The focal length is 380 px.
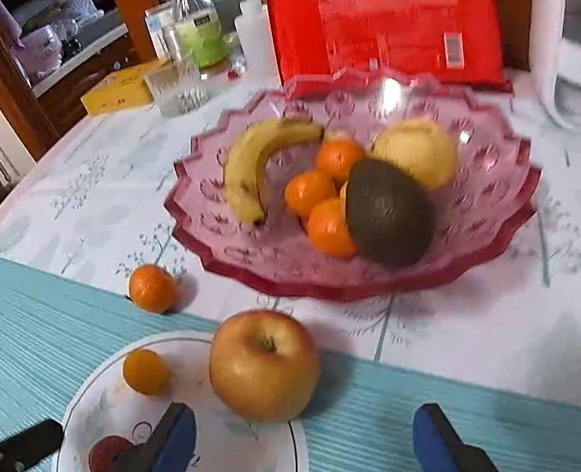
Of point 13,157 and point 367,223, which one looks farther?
point 13,157

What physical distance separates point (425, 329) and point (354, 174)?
113mm

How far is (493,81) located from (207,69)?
1.508 feet

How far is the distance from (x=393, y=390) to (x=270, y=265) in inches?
4.37

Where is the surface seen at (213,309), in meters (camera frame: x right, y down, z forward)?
(-0.060, 0.055, 0.285)

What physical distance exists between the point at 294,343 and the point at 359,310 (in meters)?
0.075

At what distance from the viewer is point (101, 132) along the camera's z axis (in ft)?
1.967

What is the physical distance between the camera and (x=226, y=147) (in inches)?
13.38

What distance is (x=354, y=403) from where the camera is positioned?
0.698 ft

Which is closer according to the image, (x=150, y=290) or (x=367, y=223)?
(x=367, y=223)

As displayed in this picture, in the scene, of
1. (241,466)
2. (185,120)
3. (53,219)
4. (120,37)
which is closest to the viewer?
(241,466)

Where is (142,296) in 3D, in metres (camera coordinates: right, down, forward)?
(-0.112, 0.042, 0.269)

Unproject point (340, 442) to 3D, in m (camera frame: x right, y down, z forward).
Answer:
(0.029, 0.120, 0.197)

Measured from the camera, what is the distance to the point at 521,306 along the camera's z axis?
0.229 metres

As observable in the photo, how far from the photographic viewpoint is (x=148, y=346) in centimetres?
27.4

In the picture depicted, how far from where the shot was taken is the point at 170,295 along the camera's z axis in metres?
0.279

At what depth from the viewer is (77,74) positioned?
1328 mm

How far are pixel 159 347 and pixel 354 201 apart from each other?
0.180 meters

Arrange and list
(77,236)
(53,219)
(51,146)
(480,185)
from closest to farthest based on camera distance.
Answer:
1. (480,185)
2. (77,236)
3. (53,219)
4. (51,146)

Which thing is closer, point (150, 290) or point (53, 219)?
point (150, 290)

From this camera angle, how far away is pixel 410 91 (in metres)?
0.341

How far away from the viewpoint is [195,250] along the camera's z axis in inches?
9.28

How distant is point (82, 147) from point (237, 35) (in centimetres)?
31.8
